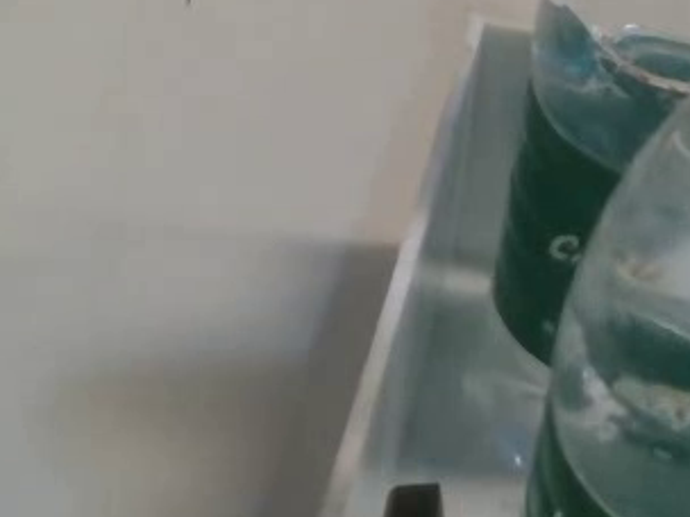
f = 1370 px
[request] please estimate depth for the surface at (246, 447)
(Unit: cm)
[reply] Approx. 33.2 centimeters
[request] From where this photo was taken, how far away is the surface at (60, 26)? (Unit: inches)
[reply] Approx. 17.6 inches
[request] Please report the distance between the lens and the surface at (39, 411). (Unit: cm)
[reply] Approx. 33.8 centimeters
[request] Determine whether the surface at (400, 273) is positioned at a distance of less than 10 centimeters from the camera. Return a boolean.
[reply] False
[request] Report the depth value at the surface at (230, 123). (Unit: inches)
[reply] Approx. 16.4 inches
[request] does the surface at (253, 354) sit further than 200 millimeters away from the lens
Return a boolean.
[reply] True
